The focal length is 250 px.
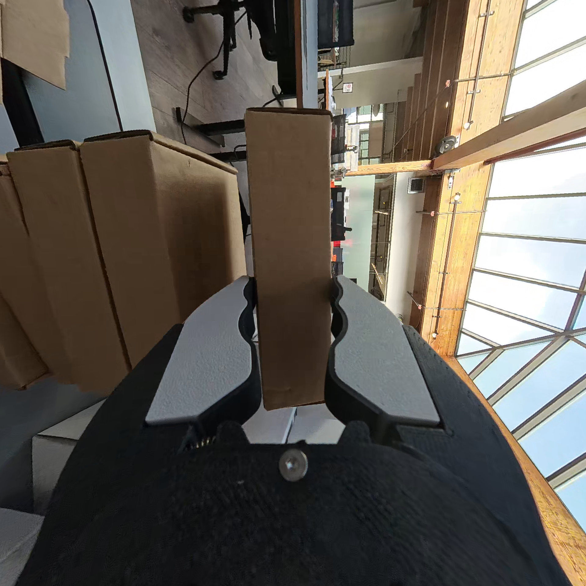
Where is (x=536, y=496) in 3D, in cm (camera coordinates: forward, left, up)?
(345.9, -342.9, -285.8)

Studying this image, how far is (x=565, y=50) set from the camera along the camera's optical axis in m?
4.036

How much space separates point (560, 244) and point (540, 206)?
2.598 feet

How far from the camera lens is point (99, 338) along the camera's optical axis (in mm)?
153

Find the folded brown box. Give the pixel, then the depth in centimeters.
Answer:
(290,241), 12.0 centimeters

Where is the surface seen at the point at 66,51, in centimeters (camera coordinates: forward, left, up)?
(21.9, 20.2, 21.5)

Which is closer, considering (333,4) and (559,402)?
(333,4)

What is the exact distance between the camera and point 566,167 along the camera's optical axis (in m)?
4.282

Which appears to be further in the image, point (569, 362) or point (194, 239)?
point (569, 362)

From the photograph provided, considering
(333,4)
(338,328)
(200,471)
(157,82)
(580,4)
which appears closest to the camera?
(200,471)

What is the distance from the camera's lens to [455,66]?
4950 millimetres

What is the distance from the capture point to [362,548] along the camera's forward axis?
0.130ft

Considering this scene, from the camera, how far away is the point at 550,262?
460.7 centimetres

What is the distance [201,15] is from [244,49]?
2.911 feet

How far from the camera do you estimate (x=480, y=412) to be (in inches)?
2.49

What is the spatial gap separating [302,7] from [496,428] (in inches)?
70.45

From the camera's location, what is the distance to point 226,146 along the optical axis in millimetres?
2094

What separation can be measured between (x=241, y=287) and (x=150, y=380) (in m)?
0.055
